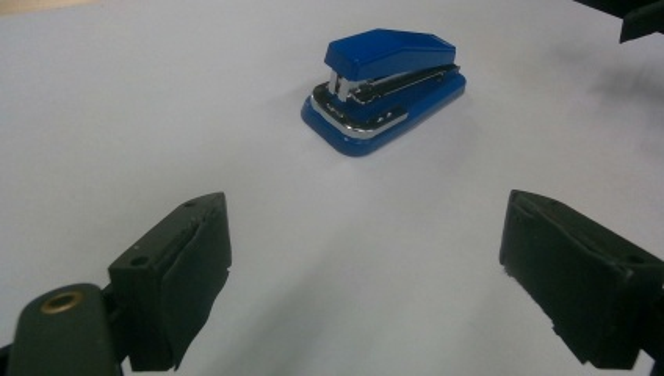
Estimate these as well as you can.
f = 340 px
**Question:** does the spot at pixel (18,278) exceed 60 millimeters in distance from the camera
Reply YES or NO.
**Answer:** YES

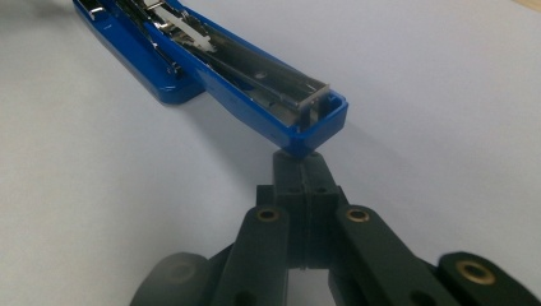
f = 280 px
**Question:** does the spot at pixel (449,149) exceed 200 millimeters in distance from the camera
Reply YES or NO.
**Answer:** NO

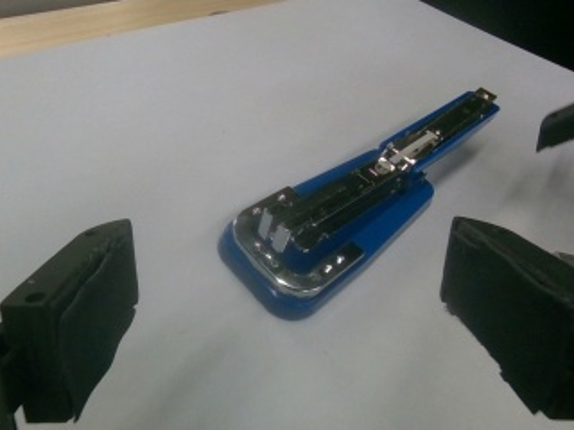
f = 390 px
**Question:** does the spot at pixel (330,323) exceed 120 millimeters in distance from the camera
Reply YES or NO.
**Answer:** YES

